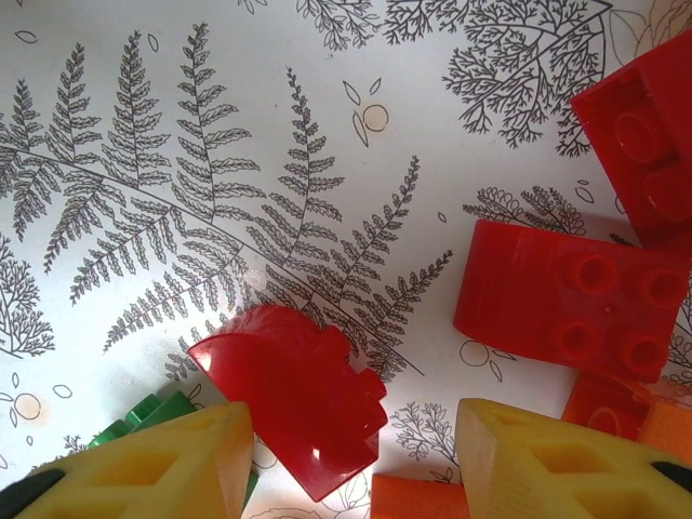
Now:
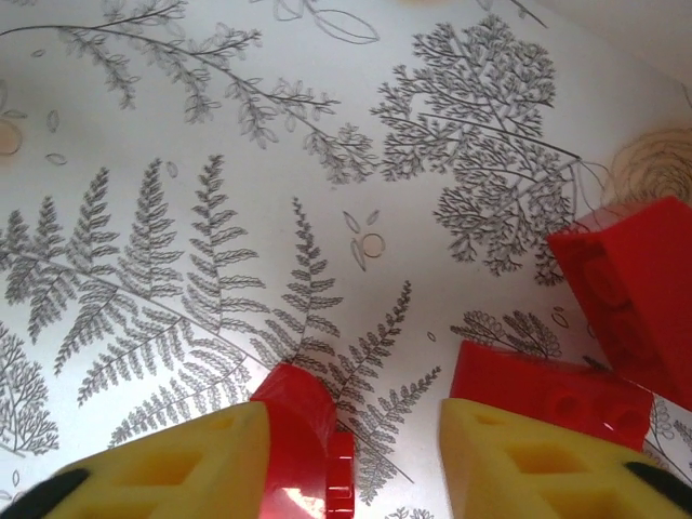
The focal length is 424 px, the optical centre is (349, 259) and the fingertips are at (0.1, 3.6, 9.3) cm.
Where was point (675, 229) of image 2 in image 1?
out of view
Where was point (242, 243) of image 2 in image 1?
[233, 122]
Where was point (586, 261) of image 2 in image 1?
[618, 114]
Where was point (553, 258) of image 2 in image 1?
[577, 125]
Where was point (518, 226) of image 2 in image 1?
[538, 89]
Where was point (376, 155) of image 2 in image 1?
[378, 14]
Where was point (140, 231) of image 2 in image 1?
[123, 114]
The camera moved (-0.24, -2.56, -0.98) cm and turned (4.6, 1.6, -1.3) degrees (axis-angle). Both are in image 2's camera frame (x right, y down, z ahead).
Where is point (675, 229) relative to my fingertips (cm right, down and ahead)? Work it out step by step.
Same point in image 1: out of view, so can't triangulate
Depth by eye ≈ 9.6 cm
Right of the camera = (x − centre x) × depth / focal length = (675 − 349) × 9.6 / 424 = 7.4 cm
Down from the camera = (y − centre y) × depth / focal length = (229 − 259) × 9.6 / 424 = -0.7 cm
From the fingertips = (right, down, depth) − fingertips = (7.4, -0.7, 9.6) − (0.1, 3.6, 9.3) = (7.3, -4.3, 0.3) cm
Between the fingers? no
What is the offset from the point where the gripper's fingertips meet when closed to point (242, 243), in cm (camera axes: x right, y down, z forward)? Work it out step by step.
Same point in image 1: (233, 122)
Lens distortion: small
With the camera's turn undone = (233, 122) rotated by (-4.6, -1.6, 1.3) degrees = (226, 155)
Shift in y = 155 − 243 = -88 px
Pixels from centre = 155 − 259 = -104 px
Depth = (focal length × move down − pixels from centre × move ahead) / shift = (424 × (-2.56) − (-104) × (-0.98)) / (-88) = (-1085.44 − 101.92) / (-88) = -1187.36 / (-88) = 13.5 cm
Right of the camera = (x − centre x) × depth / focal length = (242 − 349) × 13.5 / 424 = -3.4 cm
Down from the camera = (y − centre y) × depth / focal length = (243 − 259) × 13.5 / 424 = -0.5 cm
From the fingertips = (right, down, depth) − fingertips = (-3.4, -0.5, 13.5) − (0.1, 3.6, 9.3) = (-3.5, -4.1, 4.2) cm
Between the fingers? no
